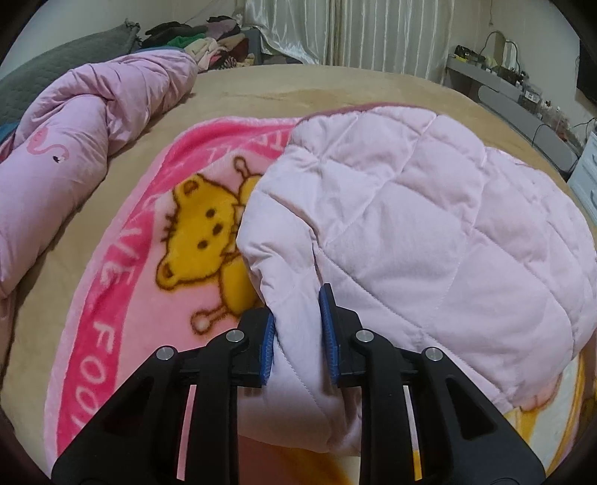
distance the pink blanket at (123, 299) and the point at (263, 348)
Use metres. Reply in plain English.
Measured in 3D, the distance from the pink blanket at (123, 299) to the point at (263, 348) is 0.225 metres.

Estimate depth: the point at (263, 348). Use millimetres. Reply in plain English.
The distance between the lens and the point at (263, 348) is 72 millimetres.

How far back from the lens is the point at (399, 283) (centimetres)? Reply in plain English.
The point at (399, 283) has a depth from the camera of 11.8 centimetres.

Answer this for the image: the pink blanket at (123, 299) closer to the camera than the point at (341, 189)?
no

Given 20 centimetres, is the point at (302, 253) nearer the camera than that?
yes

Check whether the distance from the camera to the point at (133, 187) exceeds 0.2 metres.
yes

